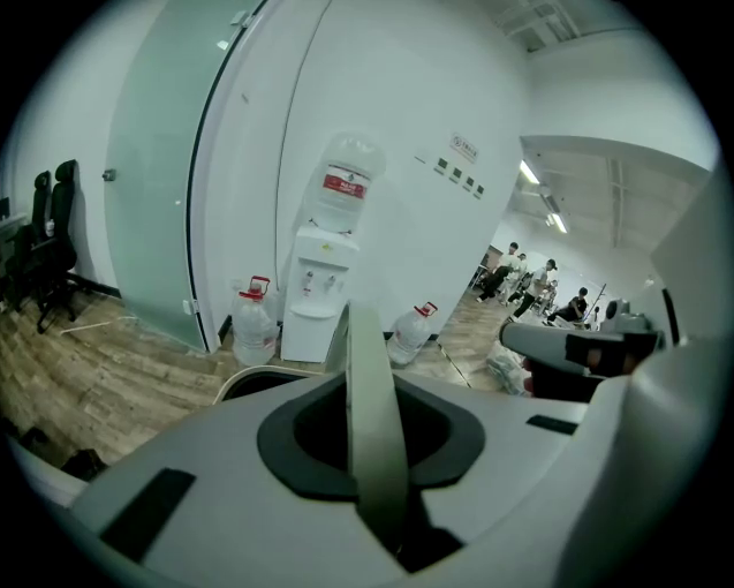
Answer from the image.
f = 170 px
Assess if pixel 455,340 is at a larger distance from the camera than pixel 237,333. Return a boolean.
True
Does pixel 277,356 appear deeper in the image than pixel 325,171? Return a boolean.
True
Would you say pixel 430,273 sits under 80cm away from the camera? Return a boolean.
False
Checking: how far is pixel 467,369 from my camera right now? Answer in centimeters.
Approx. 153.6cm
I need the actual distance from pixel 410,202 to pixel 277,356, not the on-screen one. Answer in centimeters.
Approx. 128.8cm
